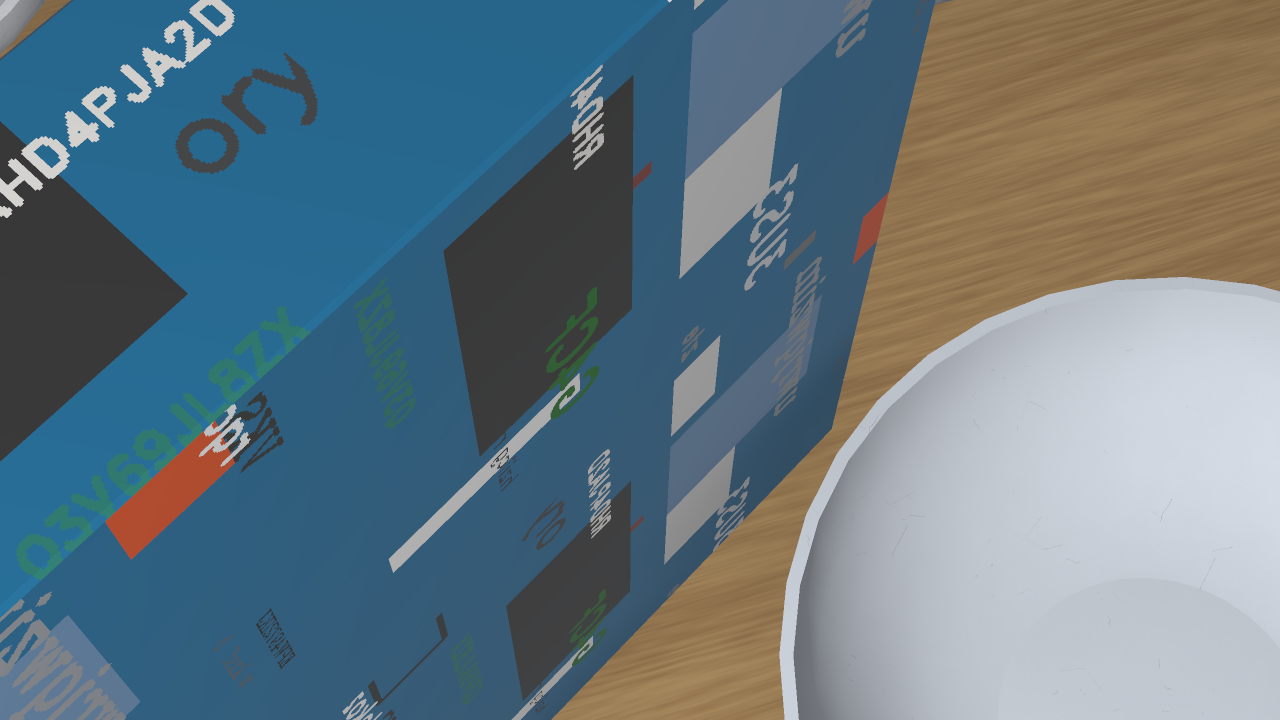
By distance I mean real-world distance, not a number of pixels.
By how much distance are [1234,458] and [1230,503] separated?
0.037ft

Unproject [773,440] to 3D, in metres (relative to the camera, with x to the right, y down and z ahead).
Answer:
(0.031, 0.019, 0.503)

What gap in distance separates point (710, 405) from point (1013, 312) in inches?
3.91

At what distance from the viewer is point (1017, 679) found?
0.521m

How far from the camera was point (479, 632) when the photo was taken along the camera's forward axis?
1.350ft

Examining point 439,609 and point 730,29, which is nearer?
point 730,29

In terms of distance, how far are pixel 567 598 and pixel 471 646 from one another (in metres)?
0.039

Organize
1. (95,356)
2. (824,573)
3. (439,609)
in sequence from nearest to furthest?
(95,356)
(439,609)
(824,573)

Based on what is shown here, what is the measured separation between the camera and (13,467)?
24.9 centimetres

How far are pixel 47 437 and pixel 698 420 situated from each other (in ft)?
0.658

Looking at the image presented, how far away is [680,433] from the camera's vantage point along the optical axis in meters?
0.429

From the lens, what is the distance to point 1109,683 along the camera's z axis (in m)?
0.521

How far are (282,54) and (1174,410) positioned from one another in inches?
12.41

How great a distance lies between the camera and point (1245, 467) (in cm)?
53.0

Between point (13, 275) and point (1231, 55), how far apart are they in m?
0.417

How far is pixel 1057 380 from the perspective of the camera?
1.708 feet

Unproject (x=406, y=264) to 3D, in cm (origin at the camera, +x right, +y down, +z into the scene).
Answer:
(-2.9, -1.2, 26.5)

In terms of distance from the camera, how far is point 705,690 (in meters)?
0.524

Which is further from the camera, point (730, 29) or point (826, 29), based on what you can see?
point (826, 29)

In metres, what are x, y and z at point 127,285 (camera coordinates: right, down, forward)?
(-0.061, -0.009, 0.258)

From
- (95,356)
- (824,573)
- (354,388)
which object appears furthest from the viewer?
(824,573)

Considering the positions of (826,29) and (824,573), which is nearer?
(826,29)

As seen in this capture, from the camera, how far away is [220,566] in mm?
284
